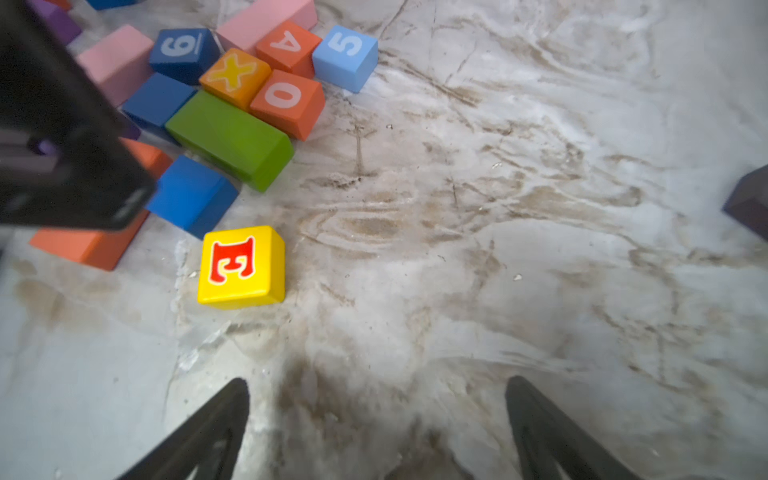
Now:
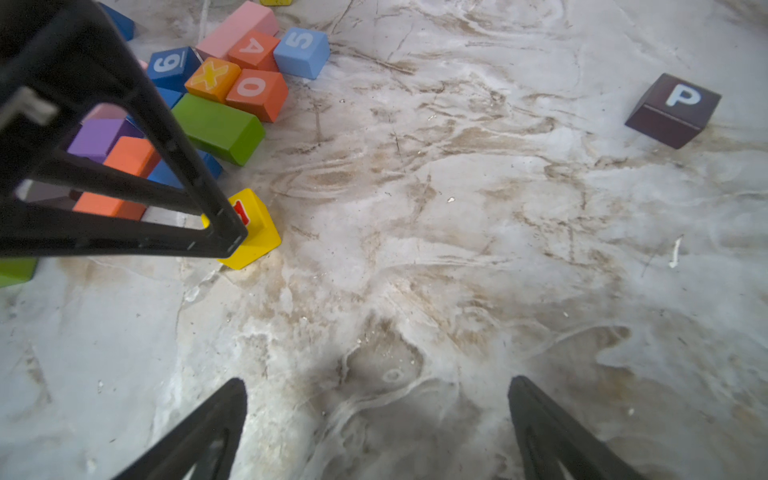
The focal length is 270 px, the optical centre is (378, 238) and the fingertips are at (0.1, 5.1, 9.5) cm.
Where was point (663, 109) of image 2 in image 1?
out of view
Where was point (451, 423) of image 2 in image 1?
out of view
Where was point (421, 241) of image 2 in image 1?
[481, 327]
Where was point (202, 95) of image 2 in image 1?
[220, 97]
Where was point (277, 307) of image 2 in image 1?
[297, 394]
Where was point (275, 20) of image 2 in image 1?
[314, 10]
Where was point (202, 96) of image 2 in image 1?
[220, 98]
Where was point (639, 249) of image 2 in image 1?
[741, 377]
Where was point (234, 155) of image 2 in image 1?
[256, 180]
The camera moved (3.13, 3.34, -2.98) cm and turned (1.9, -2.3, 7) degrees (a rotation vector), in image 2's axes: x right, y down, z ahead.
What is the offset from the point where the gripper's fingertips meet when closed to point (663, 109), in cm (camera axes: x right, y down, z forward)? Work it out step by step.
In image 1: out of view, so can't triangulate
Depth by eye ≈ 14.7 cm
Right of the camera ≈ 15.6 cm
Down from the camera ≈ -6.6 cm
From the fingertips = (right, down, depth) - fingertips = (15.6, -6.6, 14.7) - (0.1, 5.1, 9.5) = (15.5, -11.7, 5.2) cm
Between the fingers? no
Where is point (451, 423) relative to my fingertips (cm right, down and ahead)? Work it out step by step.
In image 1: out of view, so can't triangulate
Depth by eye ≈ 11.5 cm
Right of the camera ≈ 3.1 cm
Down from the camera ≈ 7.3 cm
From the fingertips = (right, down, depth) - fingertips = (3.1, 7.3, 11.5) - (0.1, 5.1, 9.5) = (3.0, 2.2, 2.0) cm
Between the fingers? no
